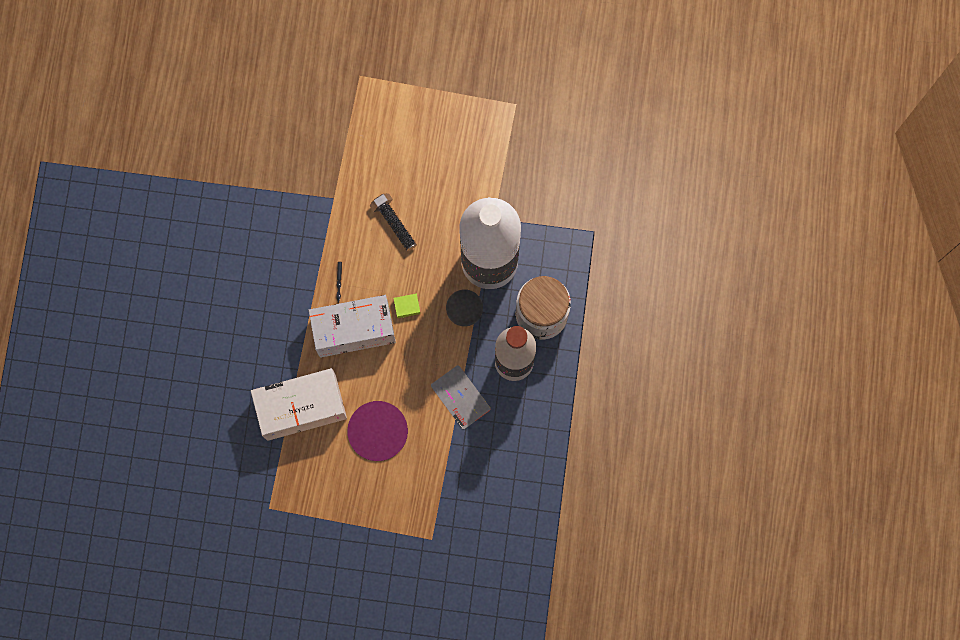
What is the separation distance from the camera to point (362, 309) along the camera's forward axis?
2797 millimetres

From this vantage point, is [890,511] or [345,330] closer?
[345,330]

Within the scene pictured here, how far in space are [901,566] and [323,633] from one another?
1332mm

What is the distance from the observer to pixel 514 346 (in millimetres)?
2630

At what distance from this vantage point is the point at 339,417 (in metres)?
2.81

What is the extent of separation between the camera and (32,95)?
3.78m

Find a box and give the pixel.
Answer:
(298,404)

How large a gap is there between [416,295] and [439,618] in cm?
49.2

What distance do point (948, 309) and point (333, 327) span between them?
1.46 meters

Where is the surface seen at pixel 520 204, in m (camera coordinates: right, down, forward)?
(0.081, -0.232, 3.736)

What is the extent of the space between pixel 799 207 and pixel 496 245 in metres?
1.27

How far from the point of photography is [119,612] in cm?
279.4

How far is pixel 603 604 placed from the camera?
3595 mm

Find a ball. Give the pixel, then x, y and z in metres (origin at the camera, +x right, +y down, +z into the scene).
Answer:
(464,307), at (-0.023, -0.019, 2.817)

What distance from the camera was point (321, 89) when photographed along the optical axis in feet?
12.40

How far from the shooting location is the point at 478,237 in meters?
2.62

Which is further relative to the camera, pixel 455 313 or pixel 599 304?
pixel 599 304

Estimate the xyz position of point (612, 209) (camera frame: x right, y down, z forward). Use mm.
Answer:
(266, -222, 3733)
